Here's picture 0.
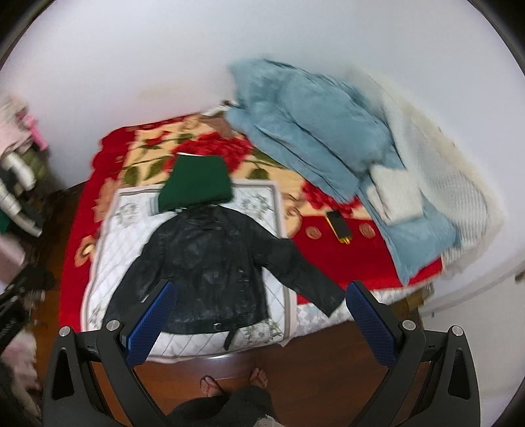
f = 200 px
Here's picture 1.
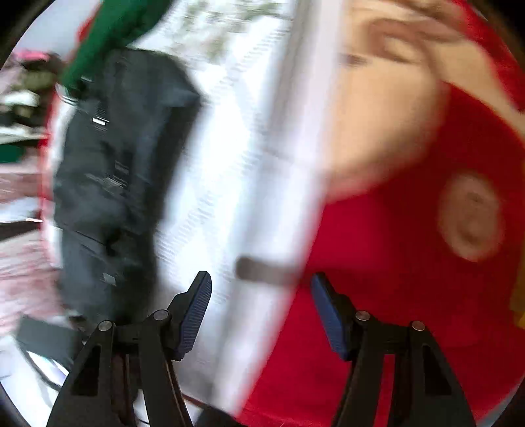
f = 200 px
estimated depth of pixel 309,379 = 12.1 centimetres
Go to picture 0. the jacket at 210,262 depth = 79.7 centimetres
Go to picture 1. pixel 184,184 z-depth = 13.3 centimetres
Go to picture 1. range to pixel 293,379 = 12.7 centimetres
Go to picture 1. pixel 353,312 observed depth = 7.4 centimetres
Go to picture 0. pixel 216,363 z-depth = 96.8 centimetres
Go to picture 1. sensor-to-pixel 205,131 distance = 12.0 centimetres
